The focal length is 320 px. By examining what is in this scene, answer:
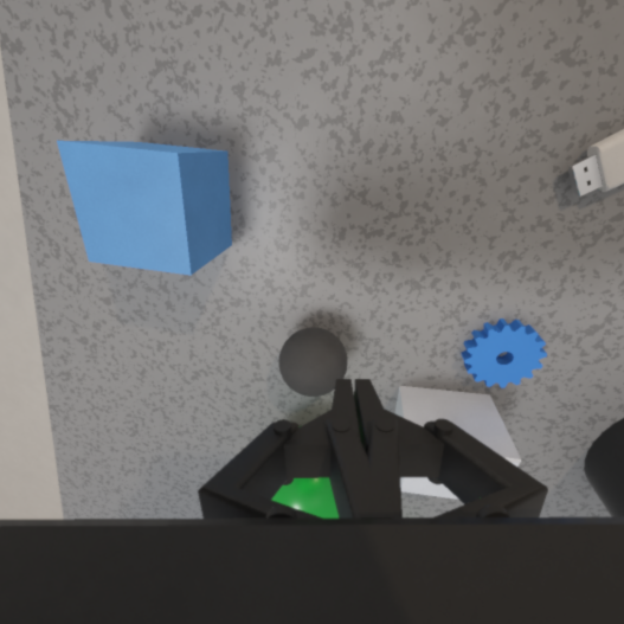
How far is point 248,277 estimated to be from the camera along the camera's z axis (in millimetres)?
190

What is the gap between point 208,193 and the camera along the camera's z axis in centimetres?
14.6

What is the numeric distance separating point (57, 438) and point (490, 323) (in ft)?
1.20

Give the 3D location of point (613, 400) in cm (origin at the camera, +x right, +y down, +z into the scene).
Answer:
(18.3, 5.4, 19.0)

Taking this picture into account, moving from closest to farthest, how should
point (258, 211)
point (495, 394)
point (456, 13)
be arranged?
point (456, 13) → point (258, 211) → point (495, 394)

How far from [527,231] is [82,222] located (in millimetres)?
203

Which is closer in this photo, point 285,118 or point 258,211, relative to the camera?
point 285,118

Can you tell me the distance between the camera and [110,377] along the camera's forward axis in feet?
0.81

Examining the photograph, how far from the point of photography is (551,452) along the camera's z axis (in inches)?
8.48

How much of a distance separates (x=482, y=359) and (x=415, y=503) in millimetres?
154

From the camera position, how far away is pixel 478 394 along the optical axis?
7.87 inches

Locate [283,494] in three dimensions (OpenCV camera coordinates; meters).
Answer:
(-0.016, 0.105, 0.184)

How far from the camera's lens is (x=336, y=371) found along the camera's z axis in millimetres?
171

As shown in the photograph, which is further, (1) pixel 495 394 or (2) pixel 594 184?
(1) pixel 495 394

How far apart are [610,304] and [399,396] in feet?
0.40

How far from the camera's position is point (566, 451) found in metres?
0.21

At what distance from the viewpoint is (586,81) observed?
0.13 meters
